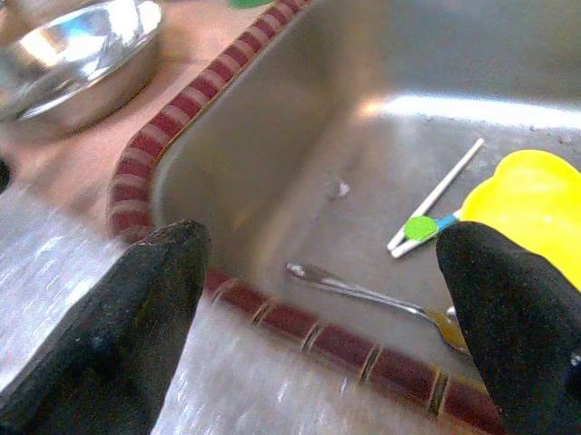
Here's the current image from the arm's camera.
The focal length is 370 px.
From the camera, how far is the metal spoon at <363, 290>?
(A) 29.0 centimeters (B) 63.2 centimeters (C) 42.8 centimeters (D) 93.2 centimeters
A

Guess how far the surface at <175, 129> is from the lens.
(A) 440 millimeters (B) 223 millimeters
B

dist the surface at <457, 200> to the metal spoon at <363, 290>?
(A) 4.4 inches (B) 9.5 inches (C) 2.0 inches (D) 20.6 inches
A

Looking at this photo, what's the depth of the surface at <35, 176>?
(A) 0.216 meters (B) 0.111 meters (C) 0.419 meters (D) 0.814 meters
A

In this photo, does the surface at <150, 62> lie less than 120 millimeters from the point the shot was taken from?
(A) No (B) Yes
A

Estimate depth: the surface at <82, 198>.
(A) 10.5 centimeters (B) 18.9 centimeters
B

